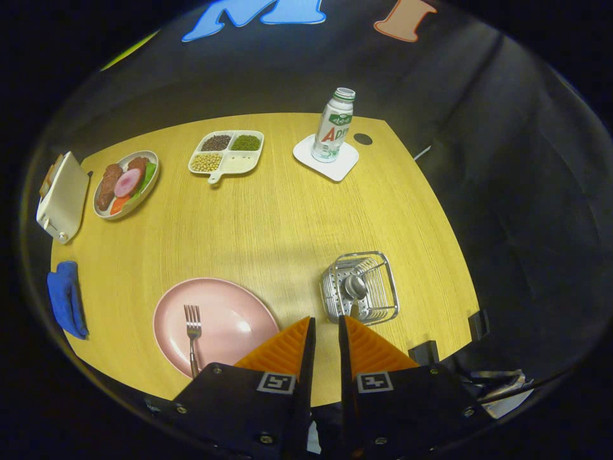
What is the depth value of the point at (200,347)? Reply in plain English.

Maybe 236 mm.

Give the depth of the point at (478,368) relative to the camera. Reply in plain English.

Around 494 mm.

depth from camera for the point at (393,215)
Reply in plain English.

It's roughly 421 mm from the lens.

